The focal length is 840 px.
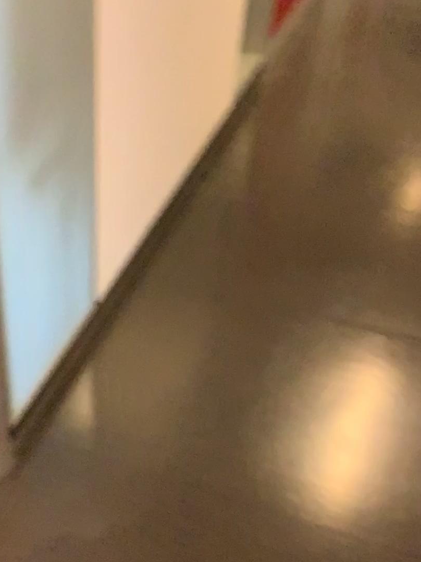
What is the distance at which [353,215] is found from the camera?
272 cm

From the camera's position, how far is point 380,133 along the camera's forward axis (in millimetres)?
3211

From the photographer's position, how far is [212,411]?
1.96m

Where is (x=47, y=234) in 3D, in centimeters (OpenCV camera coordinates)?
(-34, -10, 172)

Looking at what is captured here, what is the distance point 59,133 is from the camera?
167 cm

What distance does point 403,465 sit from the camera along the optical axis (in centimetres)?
188

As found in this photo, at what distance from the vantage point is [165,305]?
2.26 meters

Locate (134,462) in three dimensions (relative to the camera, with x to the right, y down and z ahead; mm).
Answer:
(-167, 397, 1812)

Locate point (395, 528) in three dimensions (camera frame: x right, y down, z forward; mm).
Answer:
(383, 511, 1735)

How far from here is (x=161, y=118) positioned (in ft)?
7.63

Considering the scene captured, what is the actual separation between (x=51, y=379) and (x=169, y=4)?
39.2 inches

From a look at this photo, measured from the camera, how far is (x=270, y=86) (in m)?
3.48

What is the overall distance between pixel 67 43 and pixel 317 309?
1.04 m

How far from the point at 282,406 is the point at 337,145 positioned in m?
1.39

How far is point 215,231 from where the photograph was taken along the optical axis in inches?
102
